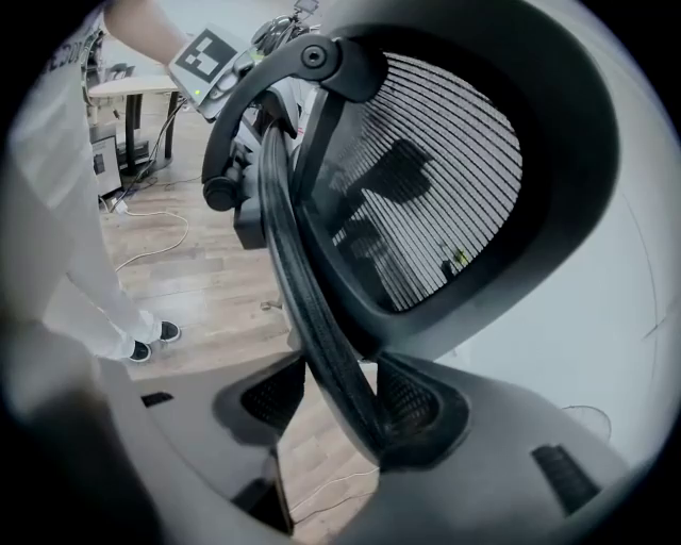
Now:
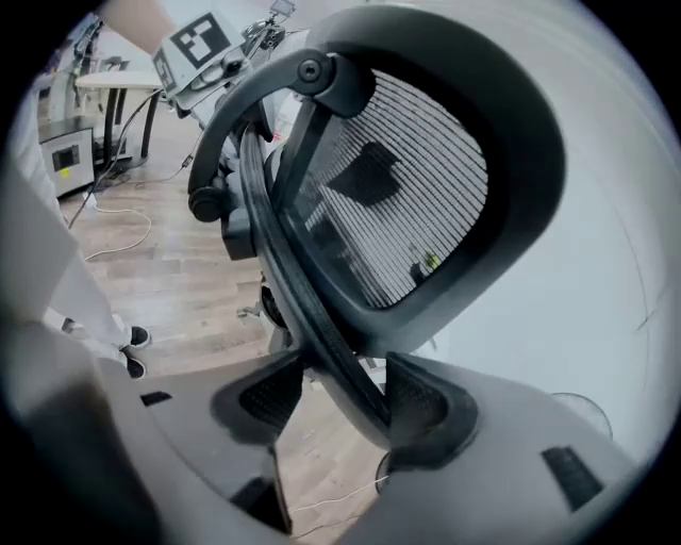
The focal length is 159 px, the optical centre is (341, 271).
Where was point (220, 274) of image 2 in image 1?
[263, 269]
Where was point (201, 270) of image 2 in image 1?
[244, 267]
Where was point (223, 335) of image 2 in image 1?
[270, 326]
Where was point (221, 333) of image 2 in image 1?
[268, 324]
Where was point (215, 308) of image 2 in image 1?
[260, 301]
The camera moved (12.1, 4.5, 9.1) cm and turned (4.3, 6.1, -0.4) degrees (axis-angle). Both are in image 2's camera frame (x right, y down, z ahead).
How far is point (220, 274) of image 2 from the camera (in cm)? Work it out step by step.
In image 1: (263, 269)
Lens distortion: too large to triangulate
Depth ≈ 90.8 cm
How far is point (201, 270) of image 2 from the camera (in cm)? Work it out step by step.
In image 1: (244, 267)
Lens distortion: too large to triangulate
Depth ≈ 81.1 cm
